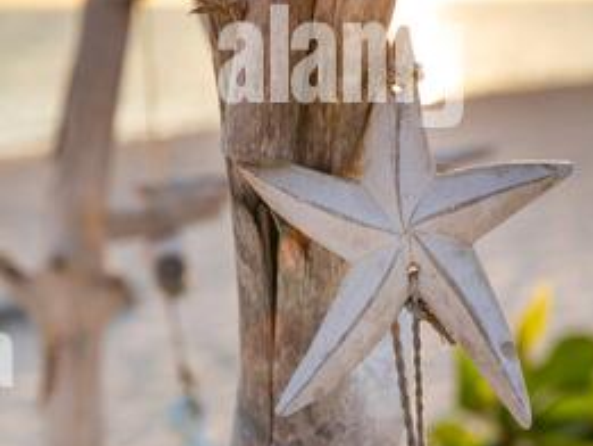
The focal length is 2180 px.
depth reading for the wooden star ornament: 962 mm
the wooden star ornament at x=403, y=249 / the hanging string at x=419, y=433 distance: 99 mm
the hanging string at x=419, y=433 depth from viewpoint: 1006 mm
